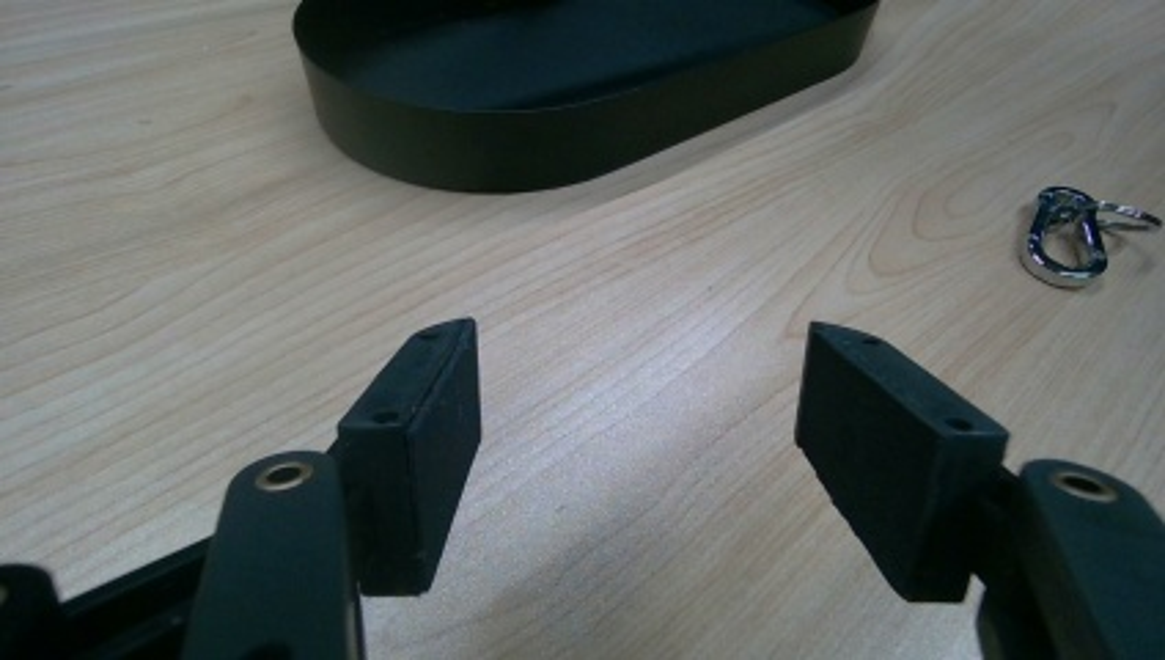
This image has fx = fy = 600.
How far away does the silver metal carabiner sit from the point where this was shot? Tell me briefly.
Approximately 0.209m.

